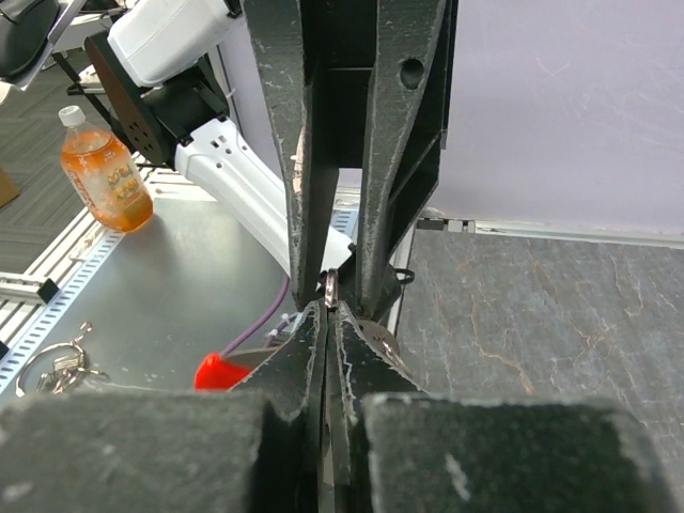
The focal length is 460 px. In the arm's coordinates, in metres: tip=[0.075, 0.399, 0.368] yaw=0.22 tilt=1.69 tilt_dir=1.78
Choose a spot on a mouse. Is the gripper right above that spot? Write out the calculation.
Mouse: at (16, 24)
Going straight down, the gripper lands: below the image
Error right in the image ≈ -0.282 m
Error up in the image ≈ 0.339 m
Image right, in the arm's axes = (cos(yaw), sin(yaw)) = (cos(0.22), sin(0.22)) = (0.976, 0.218)
Image up, in the arm's axes = (-sin(yaw), cos(yaw)) = (-0.218, 0.976)
Move = error right × image right + error up × image up = -0.282 × (0.976, 0.218) + 0.339 × (-0.218, 0.976) = (-0.349, 0.269) m
Target = tip + move = (0.075, 0.399) + (-0.349, 0.269) = (-0.274, 0.668) m
Length of the move = √((-0.349)² + 0.269²) = 0.441 m
Lined up (within 0.02 m)? 0.441 ≥ 0.02, so no
